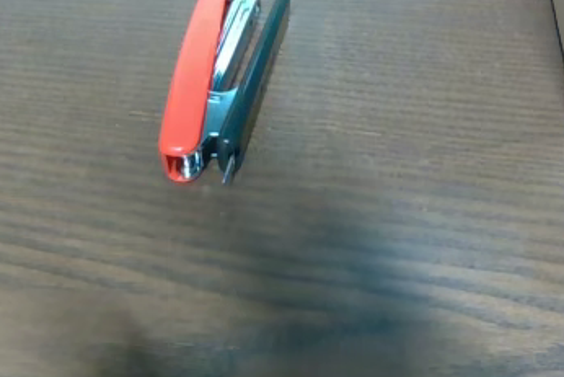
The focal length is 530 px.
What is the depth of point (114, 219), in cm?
20.4
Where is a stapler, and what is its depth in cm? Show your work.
Position in the image: (211, 105)
Endpoints: (176, 67), (262, 94)
Apparent size = √((262 − 176)² + (94 − 67)²) = 90 px
Real size ≈ 3.7 cm
Depth = focal length × real size / apparent size = 530 × 3.7 / 90 = 21.8 cm
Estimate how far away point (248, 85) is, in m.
0.213
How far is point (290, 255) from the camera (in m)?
0.193
